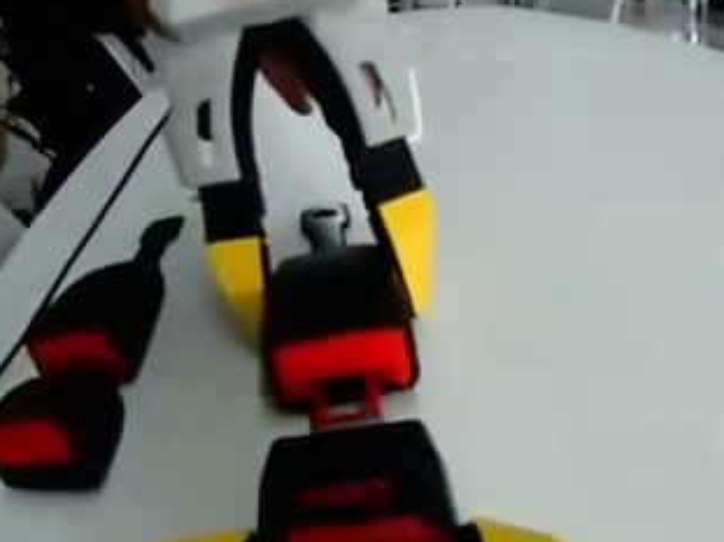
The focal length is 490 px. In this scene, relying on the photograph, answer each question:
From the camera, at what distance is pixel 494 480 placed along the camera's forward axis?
0.444 feet

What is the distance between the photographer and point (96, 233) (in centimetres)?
33.2

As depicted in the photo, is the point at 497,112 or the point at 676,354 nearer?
the point at 676,354

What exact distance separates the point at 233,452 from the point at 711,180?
0.35 metres

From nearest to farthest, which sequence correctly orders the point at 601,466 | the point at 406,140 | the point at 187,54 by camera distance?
1. the point at 601,466
2. the point at 187,54
3. the point at 406,140

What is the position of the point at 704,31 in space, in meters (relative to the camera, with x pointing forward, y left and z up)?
(4.047, -3.847, 2.796)

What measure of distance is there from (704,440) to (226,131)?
0.20 meters

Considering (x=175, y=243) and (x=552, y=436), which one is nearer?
(x=552, y=436)

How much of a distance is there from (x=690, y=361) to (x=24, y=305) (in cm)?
36.0

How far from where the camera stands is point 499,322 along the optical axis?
195 millimetres

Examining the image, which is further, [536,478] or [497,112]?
[497,112]

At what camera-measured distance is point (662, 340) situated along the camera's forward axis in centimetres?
17.1

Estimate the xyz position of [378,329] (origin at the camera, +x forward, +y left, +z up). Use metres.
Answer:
(0.157, -0.005, -0.019)

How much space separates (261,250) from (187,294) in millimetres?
83

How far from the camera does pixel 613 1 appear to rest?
43.12 inches

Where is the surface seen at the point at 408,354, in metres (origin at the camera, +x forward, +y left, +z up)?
(0.162, -0.016, -0.028)

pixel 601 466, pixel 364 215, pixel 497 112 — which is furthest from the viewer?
pixel 497 112

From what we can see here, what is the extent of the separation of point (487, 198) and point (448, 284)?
0.09 metres

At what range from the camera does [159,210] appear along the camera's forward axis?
34.4cm

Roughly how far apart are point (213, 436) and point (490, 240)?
163mm

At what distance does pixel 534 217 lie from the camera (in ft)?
0.86

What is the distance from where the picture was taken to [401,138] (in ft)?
0.60

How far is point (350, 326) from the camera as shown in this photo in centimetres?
15.8
